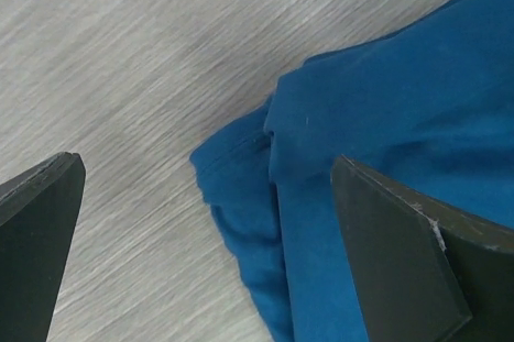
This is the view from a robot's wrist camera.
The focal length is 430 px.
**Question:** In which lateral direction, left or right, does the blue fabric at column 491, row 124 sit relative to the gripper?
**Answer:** Confirmed: right.

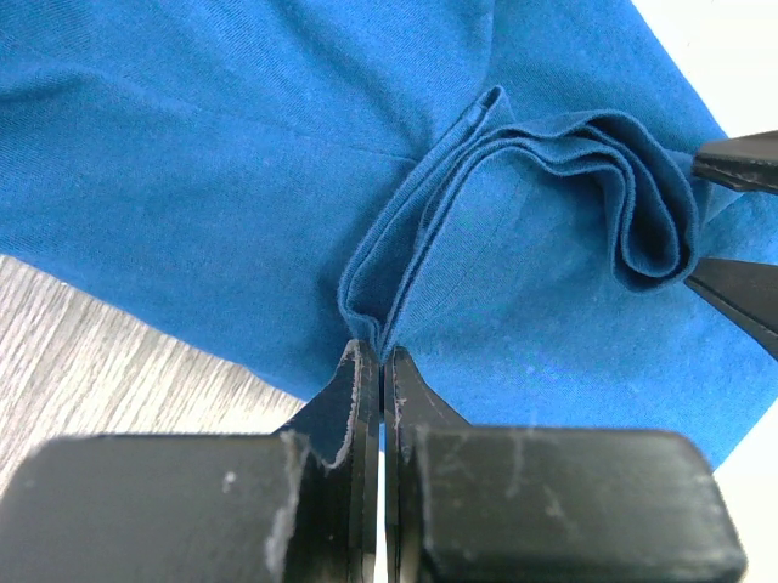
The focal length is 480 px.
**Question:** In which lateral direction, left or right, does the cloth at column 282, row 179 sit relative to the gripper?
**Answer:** Confirmed: left.

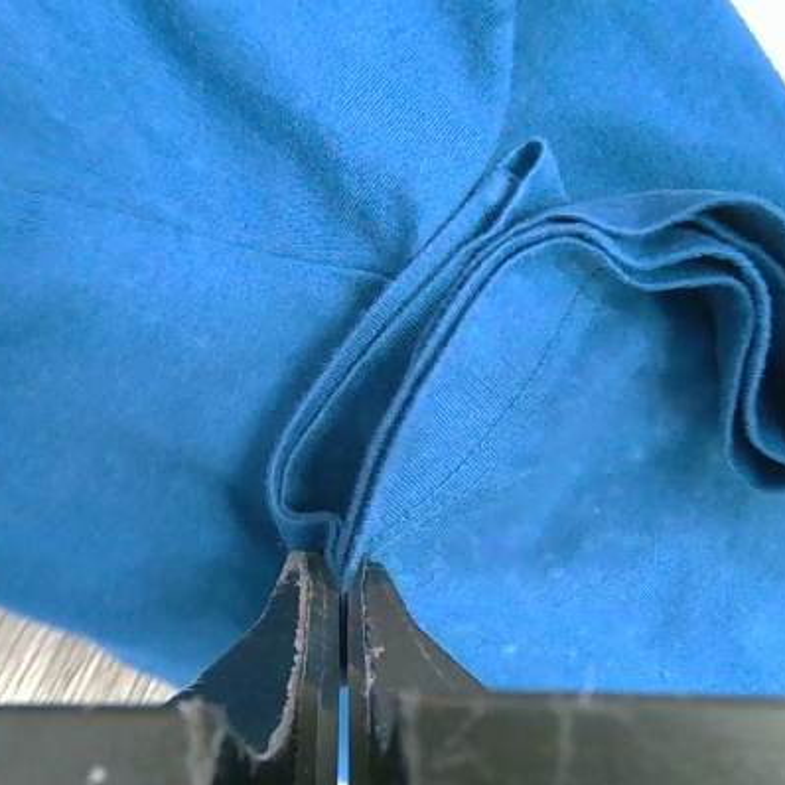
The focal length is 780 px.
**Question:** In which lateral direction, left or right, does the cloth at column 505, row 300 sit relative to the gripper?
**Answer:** Confirmed: right.

